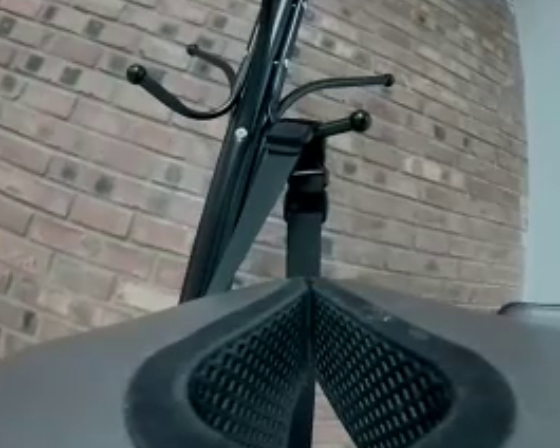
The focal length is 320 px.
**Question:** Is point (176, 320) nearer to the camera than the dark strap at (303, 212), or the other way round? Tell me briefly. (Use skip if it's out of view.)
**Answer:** Point (176, 320), I think.

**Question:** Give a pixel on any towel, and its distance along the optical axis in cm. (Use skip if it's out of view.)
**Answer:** skip

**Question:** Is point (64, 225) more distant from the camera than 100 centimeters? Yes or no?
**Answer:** No.

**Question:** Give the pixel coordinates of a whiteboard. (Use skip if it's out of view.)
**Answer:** skip

